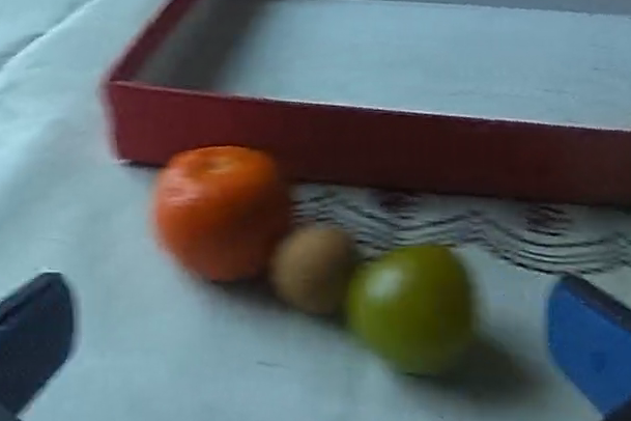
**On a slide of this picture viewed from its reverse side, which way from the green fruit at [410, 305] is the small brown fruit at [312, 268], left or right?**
right

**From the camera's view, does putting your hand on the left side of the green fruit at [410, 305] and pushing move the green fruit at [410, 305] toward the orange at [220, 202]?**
no

